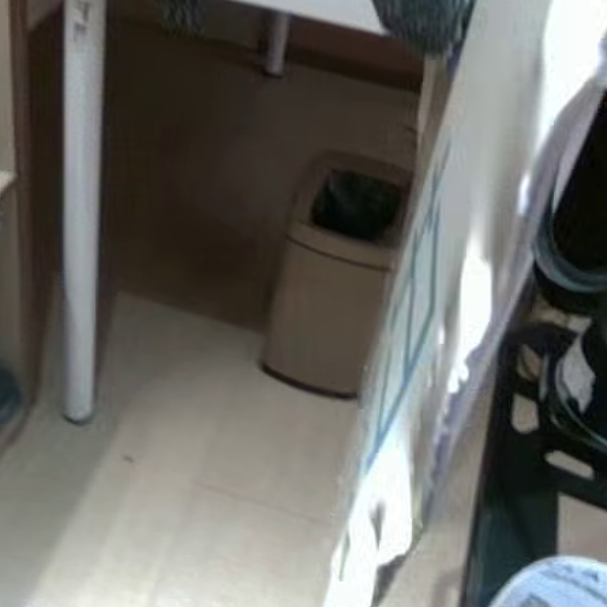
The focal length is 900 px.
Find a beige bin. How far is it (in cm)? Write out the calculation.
Location: (330, 287)
Edge pixels: (305, 388), (362, 158)
Size in the image = √((362 − 305)² + (388 − 158)²) = 237 px
Physical size ≈ 34.2 cm
Depth = focal length × physical size ÷ size in the image = 900 × 34.2 ÷ 237 = 129.9 cm
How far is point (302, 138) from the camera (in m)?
1.835
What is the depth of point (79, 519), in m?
1.094
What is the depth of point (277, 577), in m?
1.076
